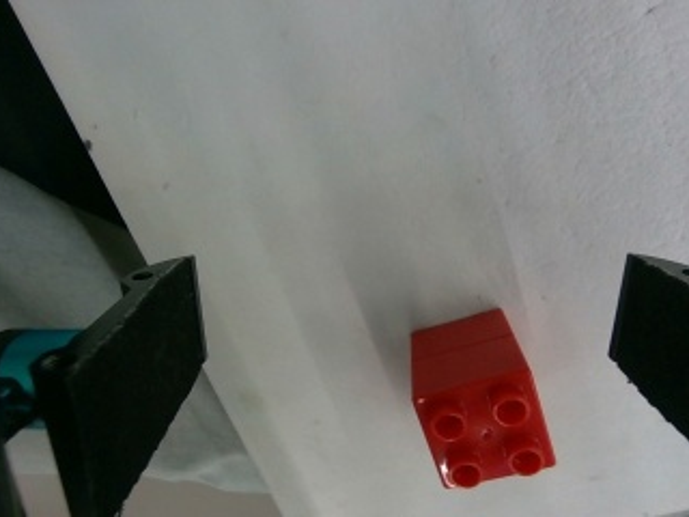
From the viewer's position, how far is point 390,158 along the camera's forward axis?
14.2 cm

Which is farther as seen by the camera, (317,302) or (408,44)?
(317,302)

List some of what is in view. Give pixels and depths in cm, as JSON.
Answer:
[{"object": "red brick", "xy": [483, 399], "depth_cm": 12.0}]

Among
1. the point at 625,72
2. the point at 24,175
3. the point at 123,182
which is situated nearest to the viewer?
the point at 625,72

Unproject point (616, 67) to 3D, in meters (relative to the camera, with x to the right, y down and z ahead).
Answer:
(0.077, -0.054, 0.130)

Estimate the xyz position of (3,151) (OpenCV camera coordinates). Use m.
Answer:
(-0.196, -0.061, 0.272)

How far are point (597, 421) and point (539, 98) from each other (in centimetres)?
11.4

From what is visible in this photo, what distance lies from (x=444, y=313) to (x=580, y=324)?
45 mm

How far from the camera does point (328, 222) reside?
0.15 metres

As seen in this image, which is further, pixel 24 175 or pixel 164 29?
pixel 24 175

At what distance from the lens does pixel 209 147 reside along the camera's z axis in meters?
0.14

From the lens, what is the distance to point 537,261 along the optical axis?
14.8 centimetres

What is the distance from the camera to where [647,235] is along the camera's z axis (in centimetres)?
14.3

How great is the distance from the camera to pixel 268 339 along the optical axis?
0.16 meters

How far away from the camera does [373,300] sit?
0.511 feet

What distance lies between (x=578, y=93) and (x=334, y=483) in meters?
0.16

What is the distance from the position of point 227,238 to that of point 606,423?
147 mm

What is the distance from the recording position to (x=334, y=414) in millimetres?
170
